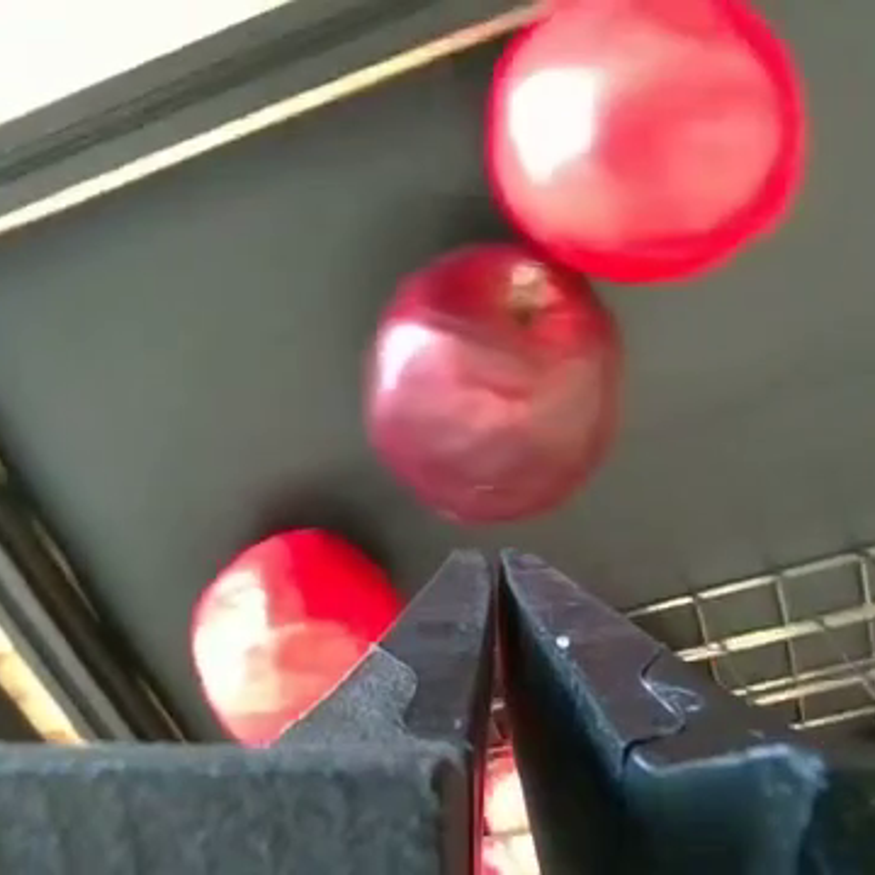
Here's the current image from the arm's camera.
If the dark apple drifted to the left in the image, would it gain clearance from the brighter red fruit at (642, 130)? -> Yes.
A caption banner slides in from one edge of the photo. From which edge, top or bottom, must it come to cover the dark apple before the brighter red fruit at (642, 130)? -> Bottom.
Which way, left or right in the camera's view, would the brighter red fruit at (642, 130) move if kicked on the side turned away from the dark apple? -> Left.
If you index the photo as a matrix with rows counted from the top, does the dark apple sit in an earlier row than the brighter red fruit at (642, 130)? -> No.
